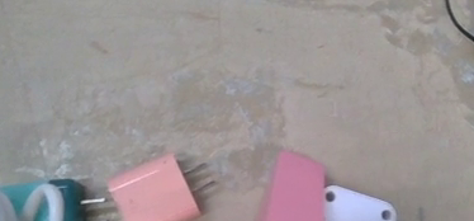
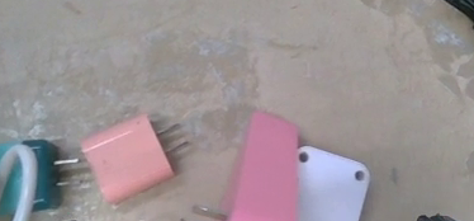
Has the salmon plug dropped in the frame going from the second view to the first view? yes
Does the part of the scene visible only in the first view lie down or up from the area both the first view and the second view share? up
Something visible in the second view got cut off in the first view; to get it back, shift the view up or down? down
